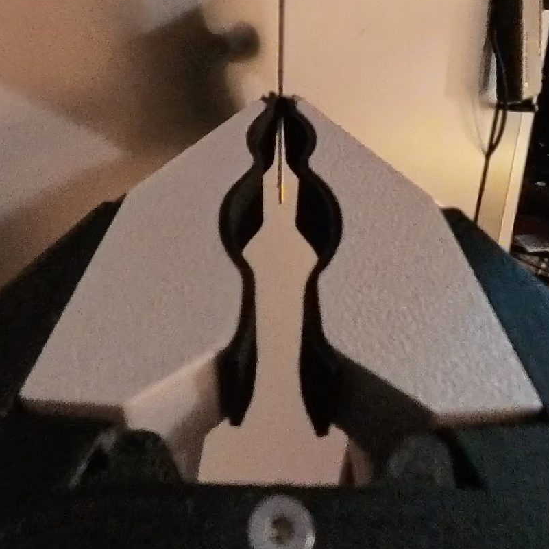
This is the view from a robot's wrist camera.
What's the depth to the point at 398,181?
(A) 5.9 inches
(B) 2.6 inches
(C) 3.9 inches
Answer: (C) 3.9 inches
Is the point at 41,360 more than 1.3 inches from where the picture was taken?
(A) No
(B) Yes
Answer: (B) Yes
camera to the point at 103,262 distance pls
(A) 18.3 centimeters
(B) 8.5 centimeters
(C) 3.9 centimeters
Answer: (B) 8.5 centimeters
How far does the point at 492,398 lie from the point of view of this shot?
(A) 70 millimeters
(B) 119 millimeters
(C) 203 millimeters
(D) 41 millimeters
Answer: (A) 70 millimeters
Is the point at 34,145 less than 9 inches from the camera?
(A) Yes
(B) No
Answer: (A) Yes
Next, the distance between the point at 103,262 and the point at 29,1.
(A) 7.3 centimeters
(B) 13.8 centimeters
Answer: (A) 7.3 centimeters
